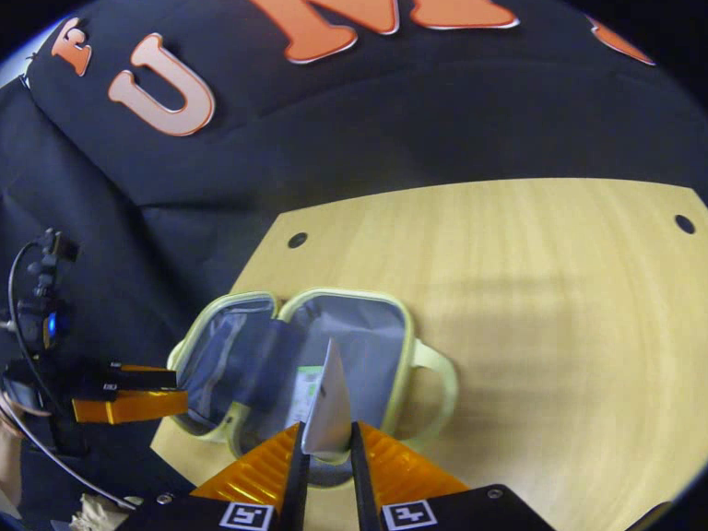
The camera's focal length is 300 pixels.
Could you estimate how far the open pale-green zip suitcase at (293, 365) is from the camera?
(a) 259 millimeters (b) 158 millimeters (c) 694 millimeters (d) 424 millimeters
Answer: (d)
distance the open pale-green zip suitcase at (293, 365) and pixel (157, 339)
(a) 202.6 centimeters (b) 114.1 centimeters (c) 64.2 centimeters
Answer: (c)
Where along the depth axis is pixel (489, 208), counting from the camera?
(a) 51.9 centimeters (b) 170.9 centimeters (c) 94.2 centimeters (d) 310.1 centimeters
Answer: (a)
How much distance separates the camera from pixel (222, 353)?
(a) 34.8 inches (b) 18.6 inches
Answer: (b)
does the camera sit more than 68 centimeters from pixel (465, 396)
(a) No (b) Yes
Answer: (a)
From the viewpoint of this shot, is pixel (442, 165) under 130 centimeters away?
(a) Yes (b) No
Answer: (a)
